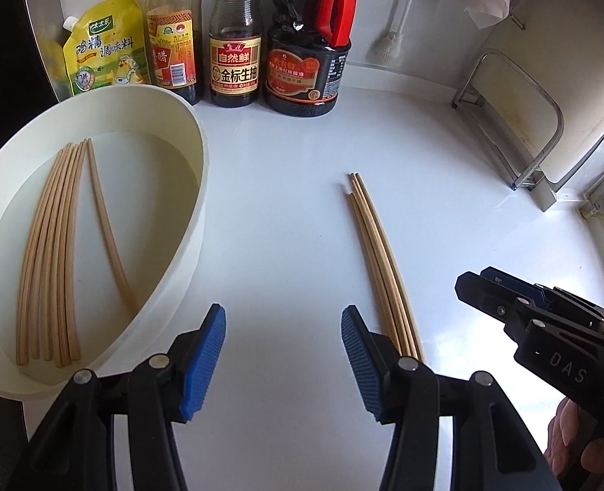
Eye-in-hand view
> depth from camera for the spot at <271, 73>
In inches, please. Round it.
The depth is 11 in.
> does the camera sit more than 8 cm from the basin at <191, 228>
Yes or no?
Yes
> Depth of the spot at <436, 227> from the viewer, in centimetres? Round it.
Around 27 cm.
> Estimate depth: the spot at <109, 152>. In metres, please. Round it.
0.22 m, roughly.
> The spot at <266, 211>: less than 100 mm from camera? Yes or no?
No
